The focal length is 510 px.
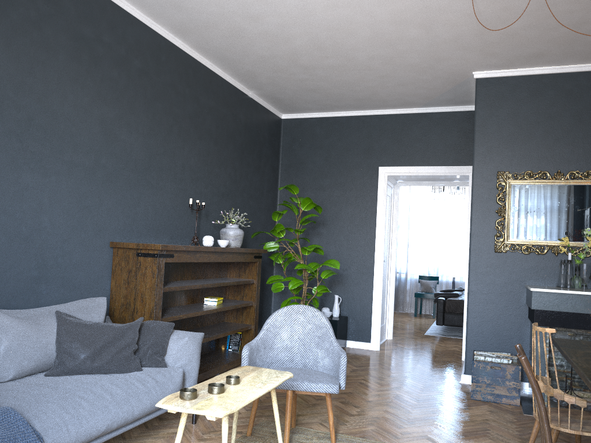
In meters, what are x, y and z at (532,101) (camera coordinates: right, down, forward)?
(2.23, -1.21, 4.81)

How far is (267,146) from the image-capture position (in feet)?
21.4

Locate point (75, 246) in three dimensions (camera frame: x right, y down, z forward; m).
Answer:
(-1.52, 0.11, 3.53)

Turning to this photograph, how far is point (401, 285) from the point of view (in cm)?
1078

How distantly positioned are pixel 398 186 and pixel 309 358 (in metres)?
4.40

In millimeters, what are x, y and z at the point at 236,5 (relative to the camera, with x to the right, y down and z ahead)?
(-447, -1694, 3864)

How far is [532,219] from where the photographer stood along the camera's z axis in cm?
473

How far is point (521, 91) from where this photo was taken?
15.9 feet

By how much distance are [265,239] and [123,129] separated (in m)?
2.91

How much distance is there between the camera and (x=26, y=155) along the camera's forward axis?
3.13 metres

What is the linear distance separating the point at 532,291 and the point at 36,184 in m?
3.77

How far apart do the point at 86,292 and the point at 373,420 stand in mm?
2234

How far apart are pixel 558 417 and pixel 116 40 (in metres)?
3.78

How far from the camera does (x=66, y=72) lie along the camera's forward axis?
3.40 meters

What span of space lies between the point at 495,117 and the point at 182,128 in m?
2.97

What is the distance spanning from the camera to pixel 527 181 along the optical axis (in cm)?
476

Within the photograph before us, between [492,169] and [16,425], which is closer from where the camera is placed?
[16,425]

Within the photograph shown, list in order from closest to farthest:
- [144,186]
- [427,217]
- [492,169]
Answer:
[144,186], [492,169], [427,217]

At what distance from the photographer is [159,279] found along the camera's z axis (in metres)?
3.74

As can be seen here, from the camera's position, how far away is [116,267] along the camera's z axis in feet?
12.6

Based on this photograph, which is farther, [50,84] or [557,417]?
[50,84]

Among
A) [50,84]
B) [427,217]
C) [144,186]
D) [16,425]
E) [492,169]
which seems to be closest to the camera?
[16,425]

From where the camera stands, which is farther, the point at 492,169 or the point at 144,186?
the point at 492,169
